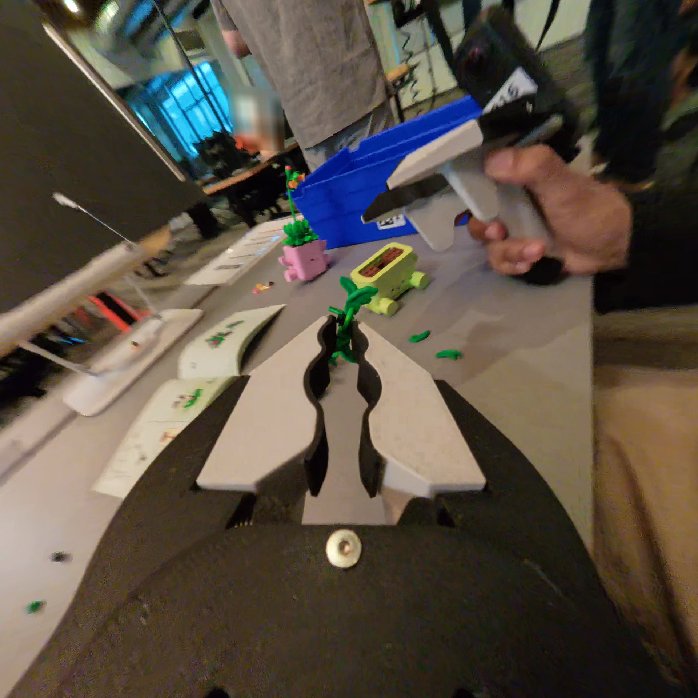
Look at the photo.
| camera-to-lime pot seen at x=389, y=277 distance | 29.1 centimeters |
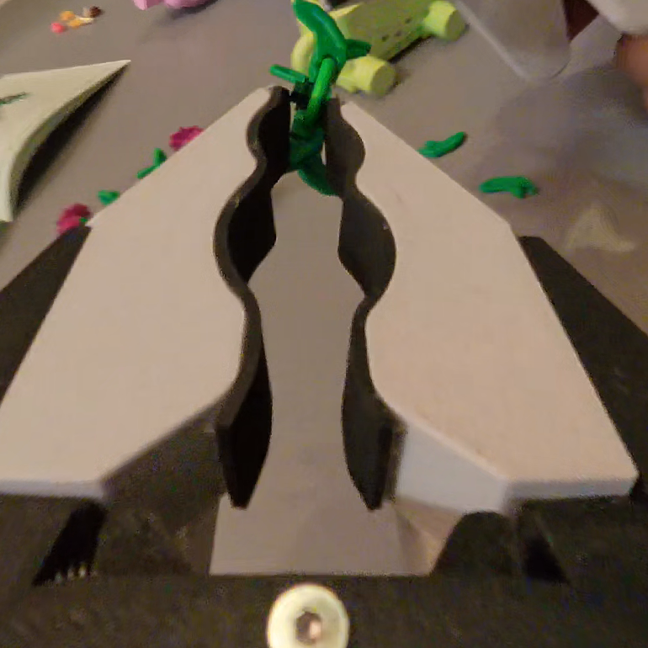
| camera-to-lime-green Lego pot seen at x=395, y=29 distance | 28.6 centimeters |
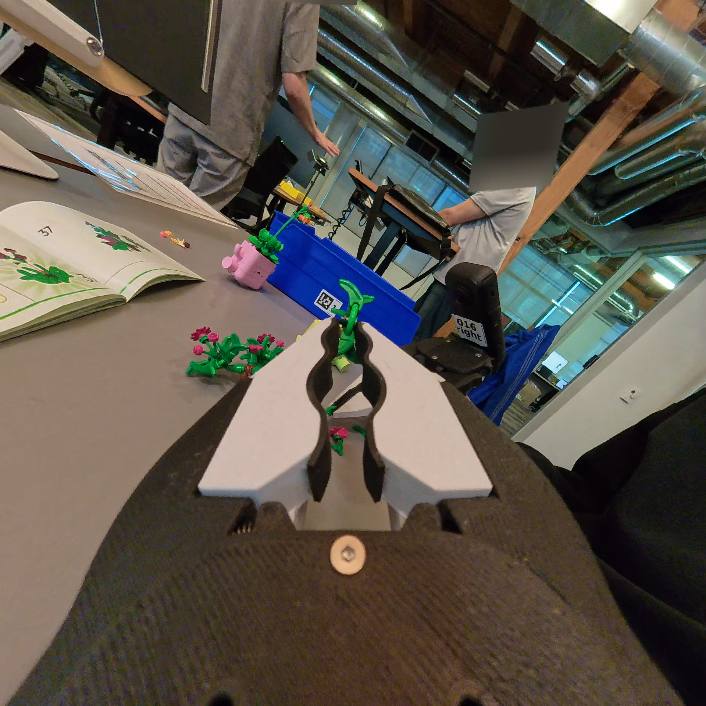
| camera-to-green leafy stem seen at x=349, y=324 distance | 14.1 centimeters |
